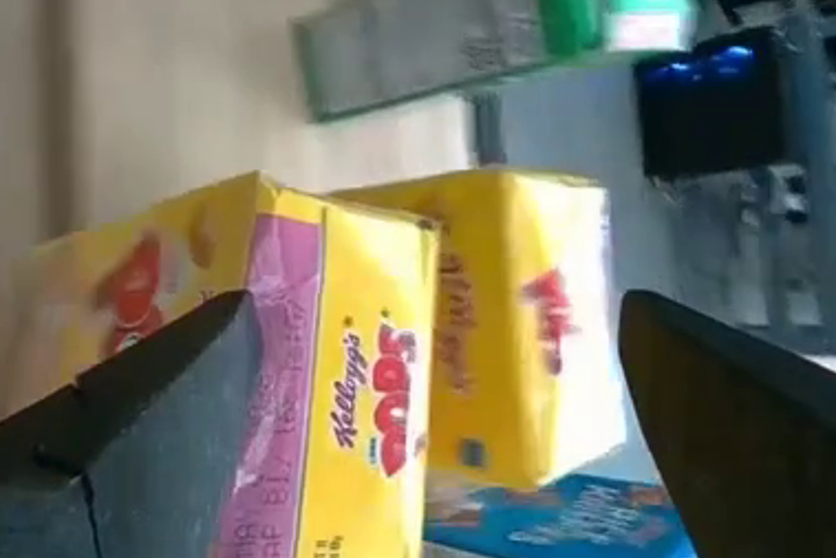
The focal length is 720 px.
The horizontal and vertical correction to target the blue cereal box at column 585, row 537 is 5 centimetres to the right and 12 centimetres down.
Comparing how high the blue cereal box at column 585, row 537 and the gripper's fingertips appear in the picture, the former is lower.
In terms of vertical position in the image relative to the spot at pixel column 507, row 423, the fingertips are further up.
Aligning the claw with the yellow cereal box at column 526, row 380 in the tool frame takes 2 centimetres to the right and 3 centimetres down.
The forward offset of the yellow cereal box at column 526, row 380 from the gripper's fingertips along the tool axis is 3 centimetres.
